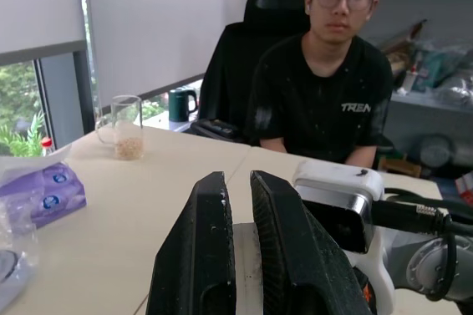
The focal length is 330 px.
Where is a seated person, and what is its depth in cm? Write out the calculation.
Location: (332, 90)
Opposite edges: (276, 44), (390, 65)
Size in pixels = sqrt((390 - 276)**2 + (65 - 44)**2) = 116 px
Real size ~ 33.3 cm
Distance from the camera = focal length * real size / size in pixels = 330 * 33.3 / 116 = 94.7 cm
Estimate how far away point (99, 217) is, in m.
0.510
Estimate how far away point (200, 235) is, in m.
0.067
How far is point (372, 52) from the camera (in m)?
0.938
